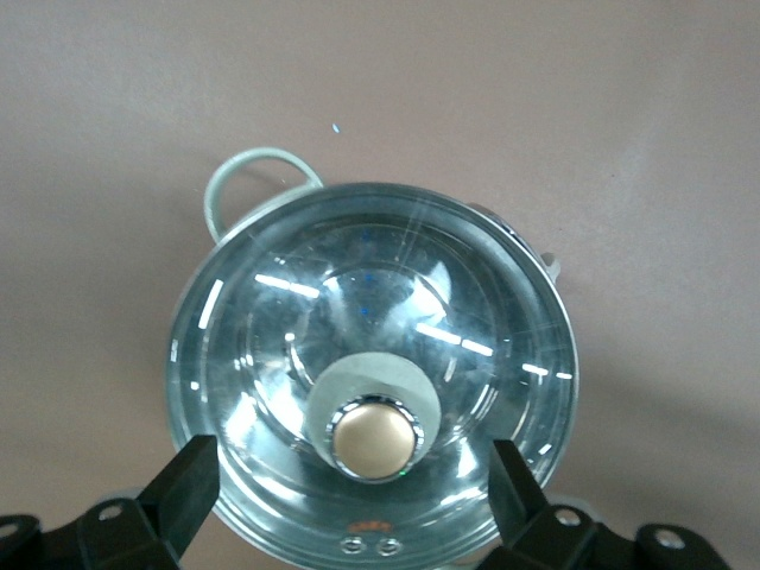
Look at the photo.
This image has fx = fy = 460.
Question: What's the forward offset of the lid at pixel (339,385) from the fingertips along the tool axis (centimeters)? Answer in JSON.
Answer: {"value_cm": 5.7}

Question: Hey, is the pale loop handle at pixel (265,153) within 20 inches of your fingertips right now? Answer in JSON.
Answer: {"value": true}

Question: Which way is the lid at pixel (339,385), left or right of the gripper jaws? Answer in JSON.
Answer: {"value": "left"}

